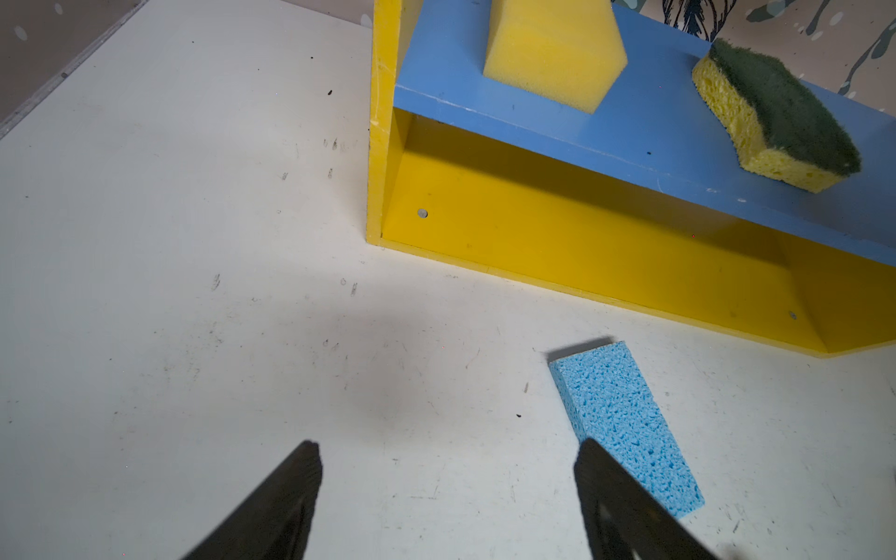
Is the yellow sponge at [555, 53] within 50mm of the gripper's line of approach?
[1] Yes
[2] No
[2]
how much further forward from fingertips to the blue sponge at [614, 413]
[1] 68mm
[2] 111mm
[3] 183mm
[2]
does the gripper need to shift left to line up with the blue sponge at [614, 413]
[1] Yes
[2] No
[2]
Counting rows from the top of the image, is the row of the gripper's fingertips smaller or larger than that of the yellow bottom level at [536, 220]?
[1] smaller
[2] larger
[2]
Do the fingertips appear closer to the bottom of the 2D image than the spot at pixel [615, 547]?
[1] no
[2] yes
[1]
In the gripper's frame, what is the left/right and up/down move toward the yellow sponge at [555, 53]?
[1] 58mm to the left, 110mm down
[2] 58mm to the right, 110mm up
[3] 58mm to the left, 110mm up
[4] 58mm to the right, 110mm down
[2]
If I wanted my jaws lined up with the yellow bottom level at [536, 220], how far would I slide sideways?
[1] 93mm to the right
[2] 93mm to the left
[1]
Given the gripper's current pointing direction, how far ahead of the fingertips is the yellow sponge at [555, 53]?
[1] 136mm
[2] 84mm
[1]
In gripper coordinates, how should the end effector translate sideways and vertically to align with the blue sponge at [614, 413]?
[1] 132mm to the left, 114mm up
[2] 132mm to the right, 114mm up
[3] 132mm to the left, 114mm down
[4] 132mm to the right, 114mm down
[4]
